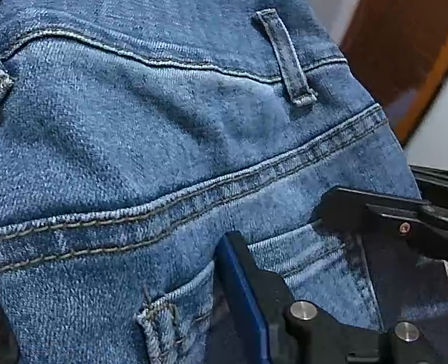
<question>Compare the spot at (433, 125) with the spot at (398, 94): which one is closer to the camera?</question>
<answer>Between the spot at (433, 125) and the spot at (398, 94), the one more in the foreground is the spot at (433, 125).</answer>
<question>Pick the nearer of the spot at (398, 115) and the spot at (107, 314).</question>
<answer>Looking at the spot at (398, 115) and the spot at (107, 314), the camera sits closer to the spot at (107, 314).</answer>
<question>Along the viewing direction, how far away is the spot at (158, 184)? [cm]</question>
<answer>The spot at (158, 184) sits 11.3 cm from the camera.</answer>
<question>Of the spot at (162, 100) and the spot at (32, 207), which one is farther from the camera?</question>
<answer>When the spot at (32, 207) and the spot at (162, 100) are compared by camera distance, the farther is the spot at (162, 100).</answer>
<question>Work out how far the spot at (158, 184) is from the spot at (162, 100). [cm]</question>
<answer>In the real scene, the spot at (158, 184) and the spot at (162, 100) are separated by 3.2 cm, point to point.</answer>
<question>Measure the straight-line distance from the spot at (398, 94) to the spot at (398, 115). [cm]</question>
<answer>As the crow flies, the spot at (398, 94) to the spot at (398, 115) is 14.8 cm.</answer>
